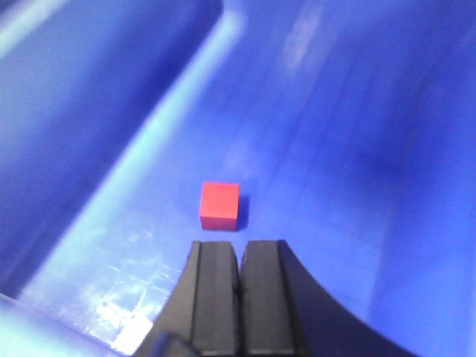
(1) How far back from the lens is the small solid red cube?
Solution: About 13.7 inches.
(2) The small solid red cube: how wide?
Solution: About 1.4 inches.
